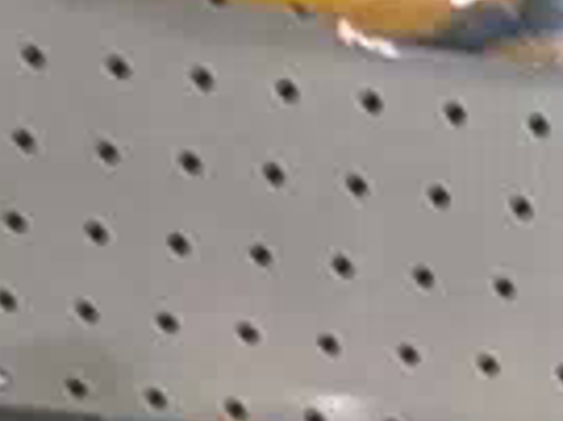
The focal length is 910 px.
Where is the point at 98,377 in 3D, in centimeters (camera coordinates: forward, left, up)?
(32.4, 6.7, -6.1)

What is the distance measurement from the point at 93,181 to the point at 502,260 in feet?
0.48

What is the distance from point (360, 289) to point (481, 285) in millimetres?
43

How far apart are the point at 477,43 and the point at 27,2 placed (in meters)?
0.15

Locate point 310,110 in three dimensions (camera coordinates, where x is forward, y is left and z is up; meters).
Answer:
(0.315, -0.009, 0.035)

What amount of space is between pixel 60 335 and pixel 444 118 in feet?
0.51

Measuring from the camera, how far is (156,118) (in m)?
0.31

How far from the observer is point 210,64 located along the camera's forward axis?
30.7cm

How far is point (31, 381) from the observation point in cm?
32.1

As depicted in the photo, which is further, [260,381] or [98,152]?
[260,381]

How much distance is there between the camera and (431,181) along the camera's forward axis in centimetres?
32.6

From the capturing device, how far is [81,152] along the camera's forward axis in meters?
0.31

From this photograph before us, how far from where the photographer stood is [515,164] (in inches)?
12.93

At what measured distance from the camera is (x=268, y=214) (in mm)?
320

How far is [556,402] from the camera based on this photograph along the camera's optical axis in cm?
34.8

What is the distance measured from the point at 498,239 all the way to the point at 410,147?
0.05 metres

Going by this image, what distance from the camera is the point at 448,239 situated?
33.1 centimetres

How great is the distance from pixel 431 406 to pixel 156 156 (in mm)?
135

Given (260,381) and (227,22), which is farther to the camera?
(260,381)

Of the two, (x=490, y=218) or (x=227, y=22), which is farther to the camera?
(x=490, y=218)

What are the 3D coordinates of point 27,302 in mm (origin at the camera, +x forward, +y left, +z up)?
(315, 91, -33)
